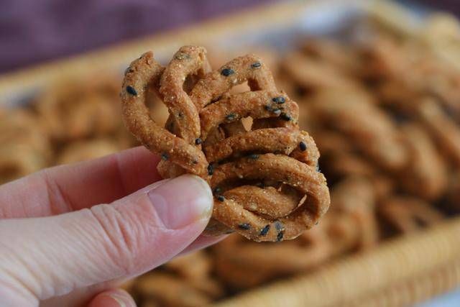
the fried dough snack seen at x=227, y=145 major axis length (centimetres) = 5.5
